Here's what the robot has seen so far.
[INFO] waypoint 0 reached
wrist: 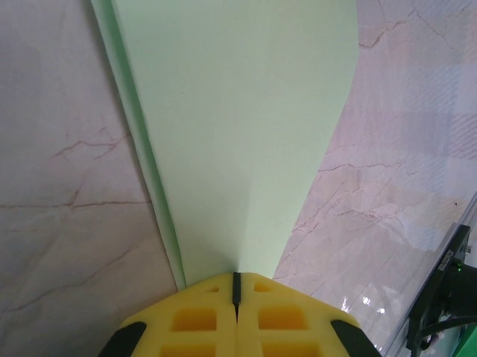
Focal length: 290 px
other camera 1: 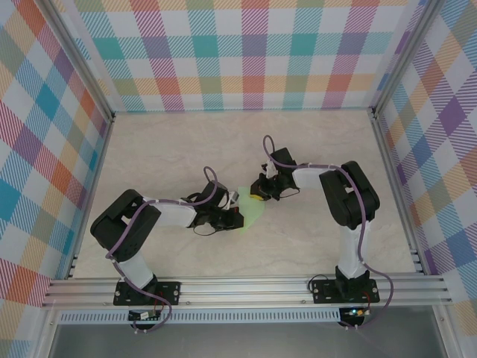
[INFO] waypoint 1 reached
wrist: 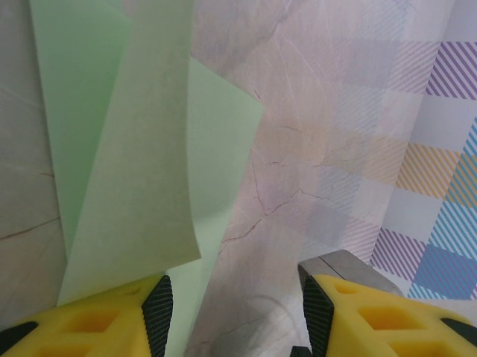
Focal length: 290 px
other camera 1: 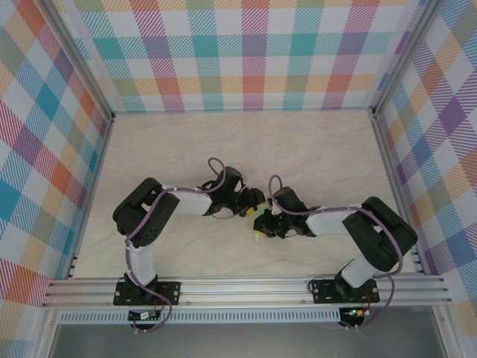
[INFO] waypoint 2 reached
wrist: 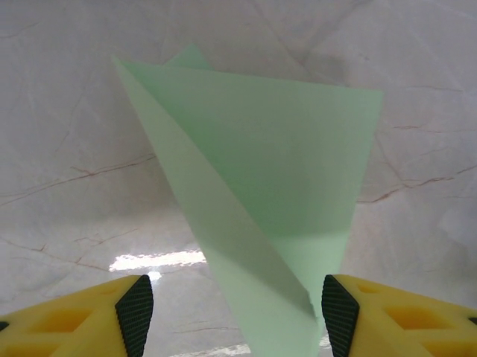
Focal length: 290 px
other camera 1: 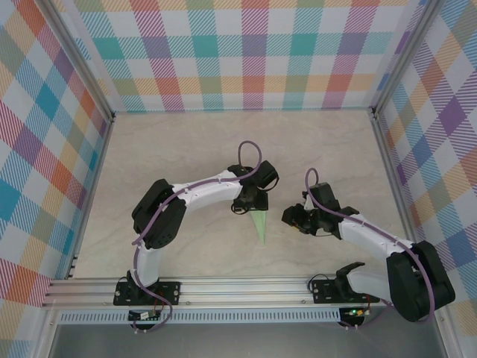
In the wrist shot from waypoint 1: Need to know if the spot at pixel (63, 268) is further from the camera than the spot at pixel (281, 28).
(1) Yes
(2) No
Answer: (2)
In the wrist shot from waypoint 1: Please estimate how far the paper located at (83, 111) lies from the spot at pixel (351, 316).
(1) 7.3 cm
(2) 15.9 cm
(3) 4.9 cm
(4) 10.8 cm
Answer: (1)
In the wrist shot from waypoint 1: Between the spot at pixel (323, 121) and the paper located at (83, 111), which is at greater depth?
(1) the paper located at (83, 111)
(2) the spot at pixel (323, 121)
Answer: (2)
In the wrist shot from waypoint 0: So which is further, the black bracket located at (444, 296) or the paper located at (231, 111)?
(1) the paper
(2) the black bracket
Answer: (2)
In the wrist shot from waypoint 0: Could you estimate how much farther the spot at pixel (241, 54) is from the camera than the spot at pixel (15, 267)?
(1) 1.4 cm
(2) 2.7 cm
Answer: (2)
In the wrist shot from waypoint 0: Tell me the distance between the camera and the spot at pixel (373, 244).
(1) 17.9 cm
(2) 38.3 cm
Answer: (1)
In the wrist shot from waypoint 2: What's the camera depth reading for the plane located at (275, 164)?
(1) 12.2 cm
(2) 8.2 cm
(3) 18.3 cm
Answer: (1)
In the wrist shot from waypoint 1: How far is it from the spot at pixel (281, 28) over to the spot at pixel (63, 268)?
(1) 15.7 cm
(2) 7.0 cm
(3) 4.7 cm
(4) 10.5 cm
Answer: (4)
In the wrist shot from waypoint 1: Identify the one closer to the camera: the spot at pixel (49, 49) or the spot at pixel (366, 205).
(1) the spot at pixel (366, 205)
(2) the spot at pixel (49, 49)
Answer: (2)
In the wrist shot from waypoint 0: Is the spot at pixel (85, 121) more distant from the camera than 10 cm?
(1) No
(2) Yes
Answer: (1)
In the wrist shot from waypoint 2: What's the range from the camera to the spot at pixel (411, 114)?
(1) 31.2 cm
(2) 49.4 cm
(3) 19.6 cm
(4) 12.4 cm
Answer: (4)
